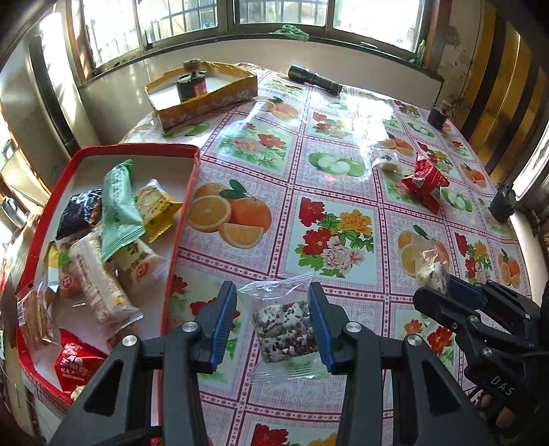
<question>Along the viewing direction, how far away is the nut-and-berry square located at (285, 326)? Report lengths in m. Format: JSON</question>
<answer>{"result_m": 0.103}</answer>
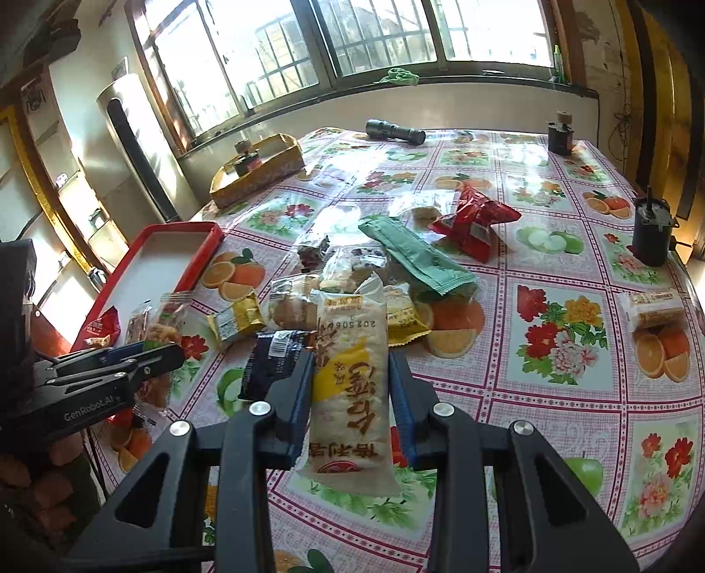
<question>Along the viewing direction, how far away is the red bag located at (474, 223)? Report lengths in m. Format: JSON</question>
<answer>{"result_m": 0.241}</answer>
